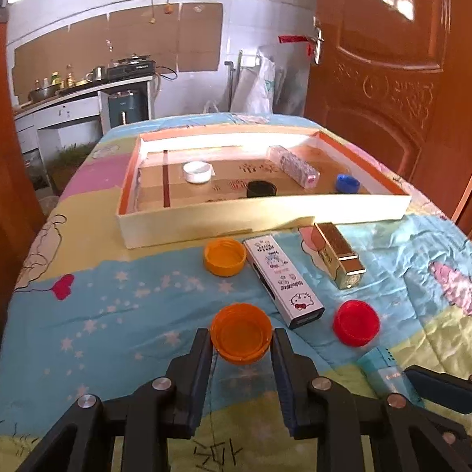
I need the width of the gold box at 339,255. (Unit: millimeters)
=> 25 millimeters
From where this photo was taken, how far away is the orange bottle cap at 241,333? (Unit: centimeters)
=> 12.1 centimeters
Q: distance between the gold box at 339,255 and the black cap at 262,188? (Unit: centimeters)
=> 10.9 centimeters
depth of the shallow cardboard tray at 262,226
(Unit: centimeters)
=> 21.1 centimeters
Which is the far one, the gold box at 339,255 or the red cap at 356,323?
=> the gold box
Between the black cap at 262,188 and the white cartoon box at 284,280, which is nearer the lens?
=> the white cartoon box
